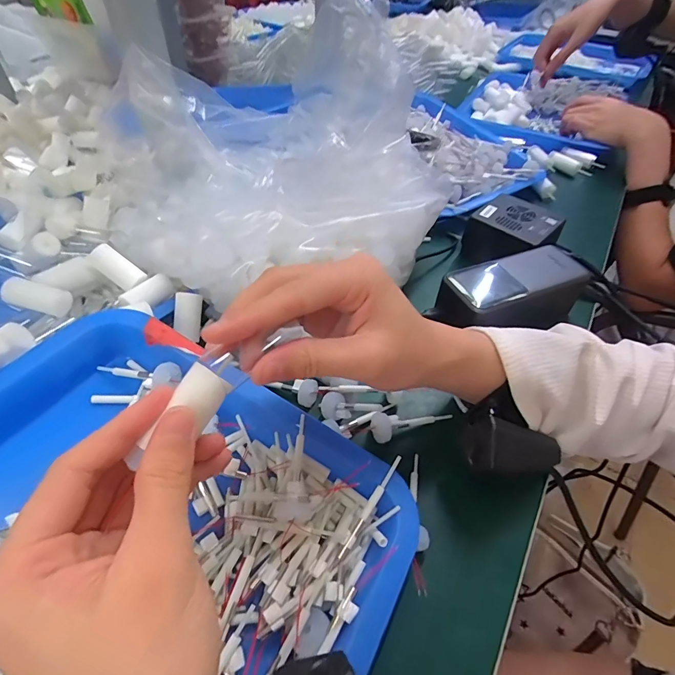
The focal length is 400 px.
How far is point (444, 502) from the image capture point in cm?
26.6

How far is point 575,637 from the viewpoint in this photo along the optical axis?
2.212 ft

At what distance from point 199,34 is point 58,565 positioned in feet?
2.921

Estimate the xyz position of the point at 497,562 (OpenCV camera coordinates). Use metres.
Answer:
(0.098, 0.138, 0.242)

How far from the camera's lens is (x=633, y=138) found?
1.888 feet

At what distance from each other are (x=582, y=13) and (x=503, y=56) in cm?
36.1

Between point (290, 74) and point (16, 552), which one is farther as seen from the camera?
point (290, 74)

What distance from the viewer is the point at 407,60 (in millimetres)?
803

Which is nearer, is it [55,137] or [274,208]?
[274,208]

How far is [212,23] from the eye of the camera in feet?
2.415

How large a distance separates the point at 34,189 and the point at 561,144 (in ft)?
2.286

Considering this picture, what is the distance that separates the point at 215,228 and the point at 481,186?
361mm

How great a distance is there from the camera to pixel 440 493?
0.269 meters

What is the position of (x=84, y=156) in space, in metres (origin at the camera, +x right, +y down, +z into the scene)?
(-0.336, -0.239, 0.524)

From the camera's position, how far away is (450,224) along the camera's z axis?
0.465m

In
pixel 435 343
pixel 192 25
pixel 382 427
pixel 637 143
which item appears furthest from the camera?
pixel 192 25

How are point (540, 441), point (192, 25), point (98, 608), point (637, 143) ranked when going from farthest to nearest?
point (192, 25), point (637, 143), point (540, 441), point (98, 608)

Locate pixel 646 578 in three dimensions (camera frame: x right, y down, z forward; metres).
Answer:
(0.622, 0.487, 0.797)

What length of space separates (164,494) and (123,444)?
0.089ft

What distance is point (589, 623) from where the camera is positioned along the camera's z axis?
2.183ft

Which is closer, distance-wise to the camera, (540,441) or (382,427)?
(540,441)

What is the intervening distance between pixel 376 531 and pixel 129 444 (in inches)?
5.80

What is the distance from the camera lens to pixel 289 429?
0.251 metres
